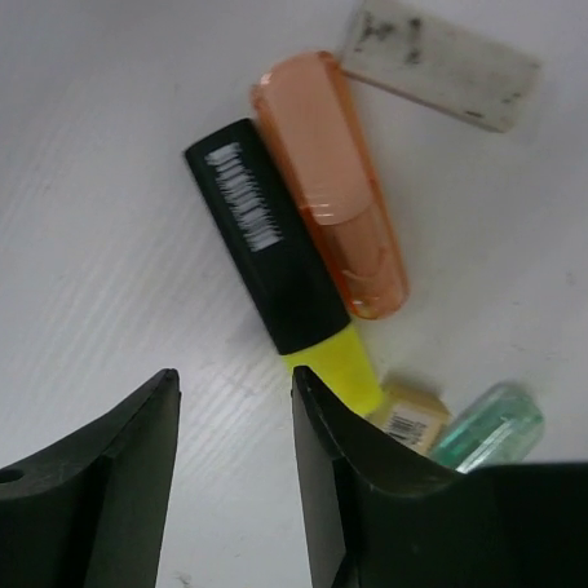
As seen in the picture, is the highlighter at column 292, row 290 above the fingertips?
Yes.
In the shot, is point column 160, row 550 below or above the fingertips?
In the shot, point column 160, row 550 is below the fingertips.
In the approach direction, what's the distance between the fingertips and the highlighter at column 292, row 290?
Close to 3 cm.
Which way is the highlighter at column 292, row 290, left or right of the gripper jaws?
right
